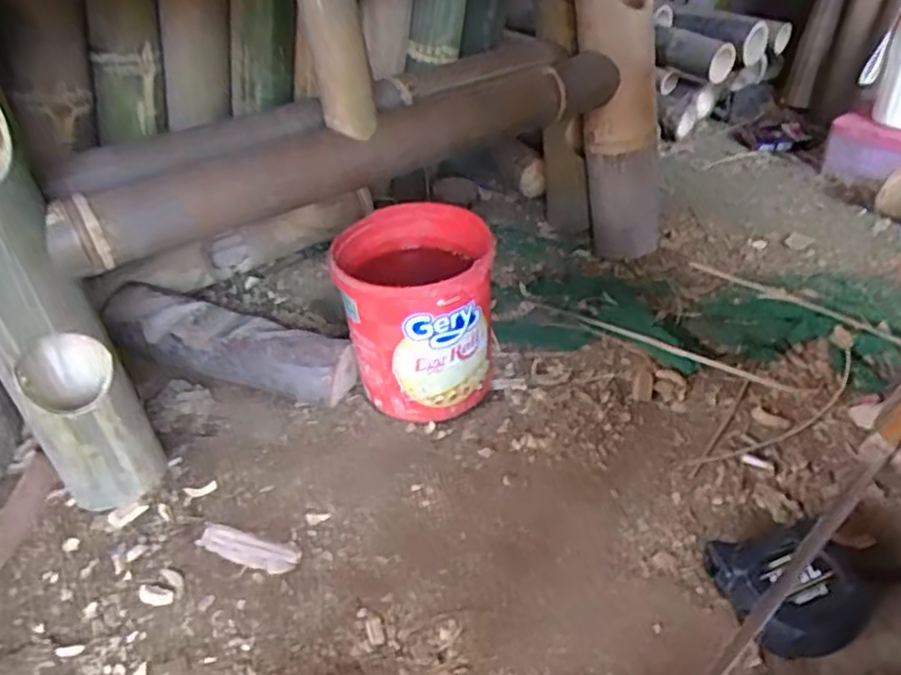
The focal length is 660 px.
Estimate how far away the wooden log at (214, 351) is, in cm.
67.2
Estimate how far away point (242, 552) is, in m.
0.525
